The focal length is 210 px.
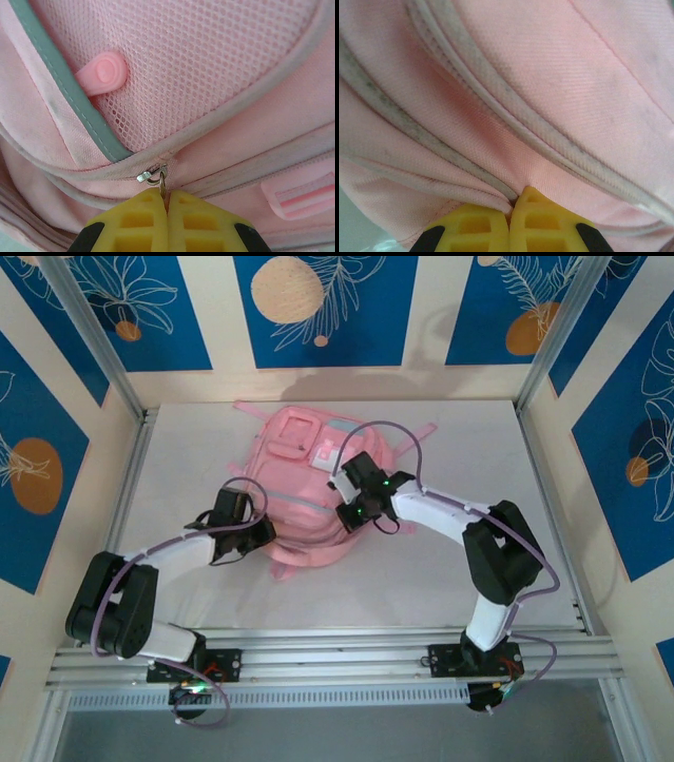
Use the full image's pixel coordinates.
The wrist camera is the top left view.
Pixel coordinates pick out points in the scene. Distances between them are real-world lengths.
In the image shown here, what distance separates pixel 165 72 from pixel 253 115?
4.0cm

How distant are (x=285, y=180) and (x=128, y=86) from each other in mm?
80

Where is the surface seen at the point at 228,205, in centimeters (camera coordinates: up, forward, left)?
(-4.1, 10.7, -3.2)

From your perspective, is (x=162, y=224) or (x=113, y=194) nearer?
(x=162, y=224)

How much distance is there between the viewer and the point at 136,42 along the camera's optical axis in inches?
2.82

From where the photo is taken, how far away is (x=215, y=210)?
0.07 metres

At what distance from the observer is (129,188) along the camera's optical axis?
3.95 inches

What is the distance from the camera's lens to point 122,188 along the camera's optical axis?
0.10 meters

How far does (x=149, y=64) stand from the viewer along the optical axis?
73mm

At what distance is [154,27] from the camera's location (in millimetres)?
68

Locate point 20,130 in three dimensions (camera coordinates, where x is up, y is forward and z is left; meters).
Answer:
(-0.002, 0.097, 0.070)

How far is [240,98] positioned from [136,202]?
0.174ft

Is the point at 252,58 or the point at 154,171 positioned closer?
the point at 252,58

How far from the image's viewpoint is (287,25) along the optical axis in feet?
0.20

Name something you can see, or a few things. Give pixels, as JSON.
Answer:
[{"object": "mesh pocket", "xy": [209, 68]}]

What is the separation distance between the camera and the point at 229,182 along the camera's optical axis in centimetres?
9.4
